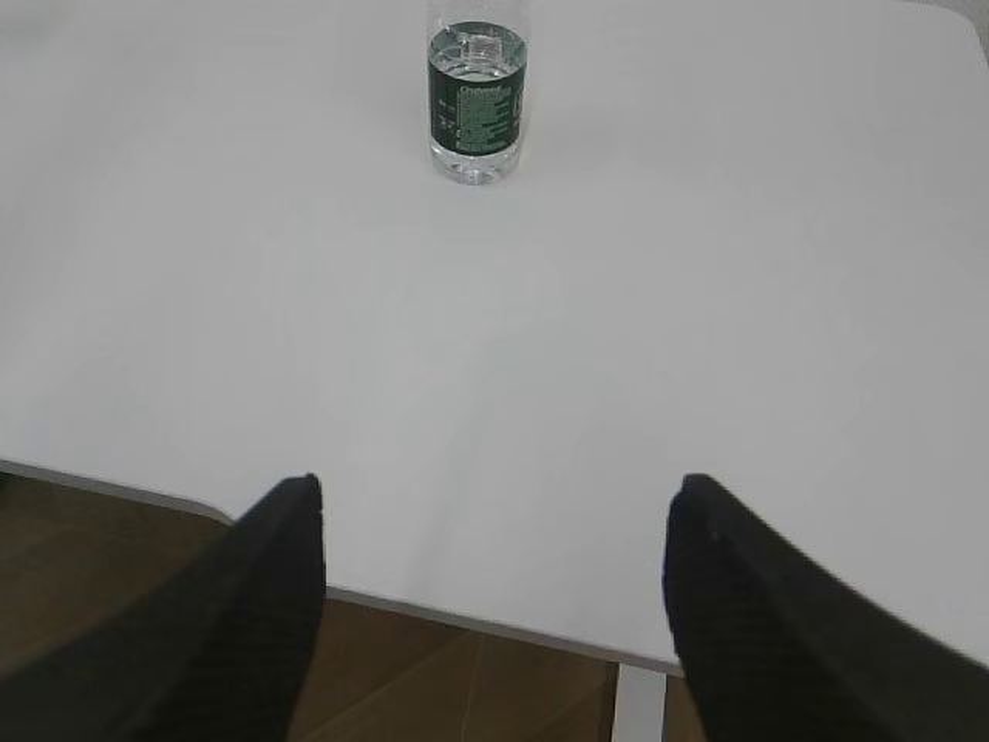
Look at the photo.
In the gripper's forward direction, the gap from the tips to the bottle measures 14.2 inches.
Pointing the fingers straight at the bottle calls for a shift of 0.0 inches to the left and 0.7 inches up.
